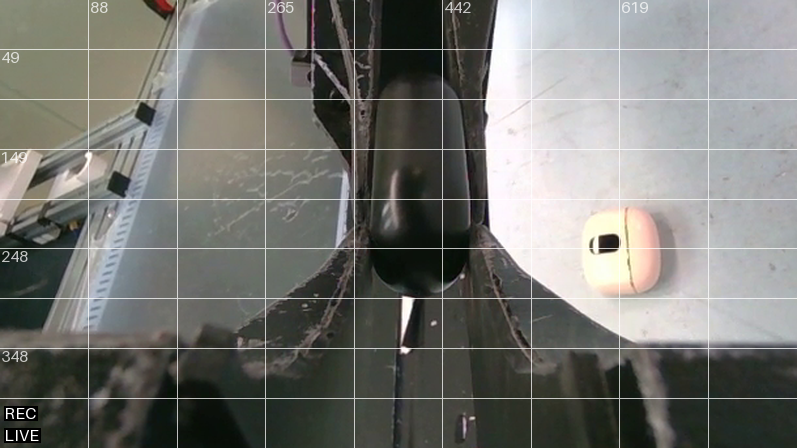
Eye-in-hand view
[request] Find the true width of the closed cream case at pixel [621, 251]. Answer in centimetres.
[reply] 4.5
